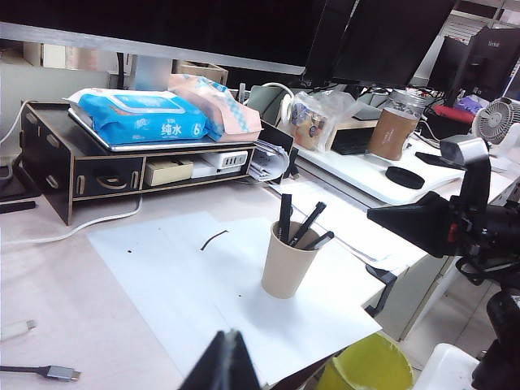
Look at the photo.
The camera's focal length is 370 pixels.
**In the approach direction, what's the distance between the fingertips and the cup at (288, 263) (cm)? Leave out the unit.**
32.1

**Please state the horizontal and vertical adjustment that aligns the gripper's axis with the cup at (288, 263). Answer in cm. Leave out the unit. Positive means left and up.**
-3.4, -23.7

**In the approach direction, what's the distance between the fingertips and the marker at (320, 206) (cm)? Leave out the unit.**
38.1

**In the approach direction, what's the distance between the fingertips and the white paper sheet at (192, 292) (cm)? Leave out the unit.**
30.0

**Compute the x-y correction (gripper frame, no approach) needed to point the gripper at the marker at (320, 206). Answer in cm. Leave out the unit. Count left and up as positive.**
-8.1, -18.4

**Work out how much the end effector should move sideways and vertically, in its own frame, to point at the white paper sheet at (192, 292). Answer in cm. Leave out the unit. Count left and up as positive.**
+9.3, -27.0

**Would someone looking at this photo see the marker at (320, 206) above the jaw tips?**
yes

